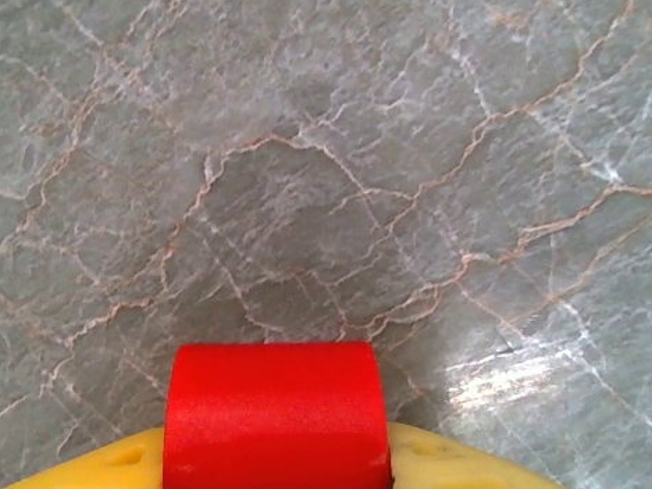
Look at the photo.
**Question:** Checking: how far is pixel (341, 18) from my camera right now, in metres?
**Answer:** 0.084 metres.

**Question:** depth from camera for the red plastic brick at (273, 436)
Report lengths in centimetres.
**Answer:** 7.2 centimetres.

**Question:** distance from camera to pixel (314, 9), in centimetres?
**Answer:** 8.3 centimetres.

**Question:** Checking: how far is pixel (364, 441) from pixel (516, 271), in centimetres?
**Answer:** 3.9 centimetres.

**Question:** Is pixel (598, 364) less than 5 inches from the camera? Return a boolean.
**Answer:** True

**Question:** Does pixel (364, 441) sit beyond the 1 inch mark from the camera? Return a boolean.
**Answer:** True

